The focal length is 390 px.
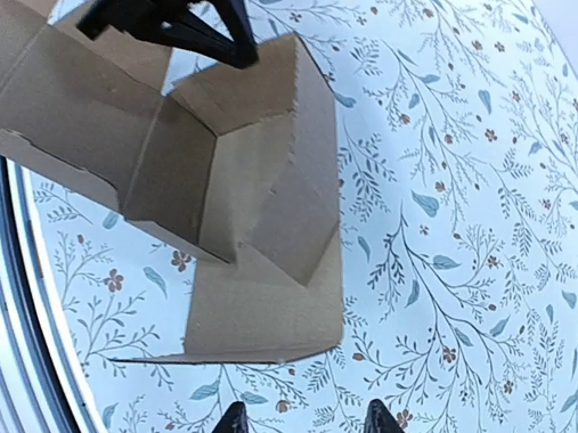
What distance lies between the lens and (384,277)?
0.34 m

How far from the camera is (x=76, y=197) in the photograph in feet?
1.05

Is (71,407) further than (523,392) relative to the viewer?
No

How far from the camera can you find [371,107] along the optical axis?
0.37 meters

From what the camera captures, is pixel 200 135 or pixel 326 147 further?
pixel 200 135

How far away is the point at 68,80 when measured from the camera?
0.20 meters

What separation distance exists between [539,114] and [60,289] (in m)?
0.57

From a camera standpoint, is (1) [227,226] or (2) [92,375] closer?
(1) [227,226]

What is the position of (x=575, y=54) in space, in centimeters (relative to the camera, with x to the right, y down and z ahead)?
(42.0, -24.2, 43.1)

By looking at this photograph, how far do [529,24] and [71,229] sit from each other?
63.3 cm

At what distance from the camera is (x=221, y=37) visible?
228mm

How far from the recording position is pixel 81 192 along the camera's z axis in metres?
0.19

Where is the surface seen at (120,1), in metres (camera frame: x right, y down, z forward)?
(-0.079, -0.100, 0.151)

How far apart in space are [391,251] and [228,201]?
0.551 feet

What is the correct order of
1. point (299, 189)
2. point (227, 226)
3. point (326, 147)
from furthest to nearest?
point (227, 226) → point (326, 147) → point (299, 189)

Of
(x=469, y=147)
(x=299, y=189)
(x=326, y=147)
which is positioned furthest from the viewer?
(x=469, y=147)

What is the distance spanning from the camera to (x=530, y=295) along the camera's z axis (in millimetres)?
362

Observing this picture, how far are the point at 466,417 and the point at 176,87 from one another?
39.7 centimetres

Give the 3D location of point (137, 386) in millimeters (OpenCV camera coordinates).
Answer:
(-131, 146, 296)

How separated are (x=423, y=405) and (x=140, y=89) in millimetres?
360

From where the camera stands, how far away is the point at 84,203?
31.9 cm

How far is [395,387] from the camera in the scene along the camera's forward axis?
32.5 centimetres

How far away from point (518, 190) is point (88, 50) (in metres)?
0.43
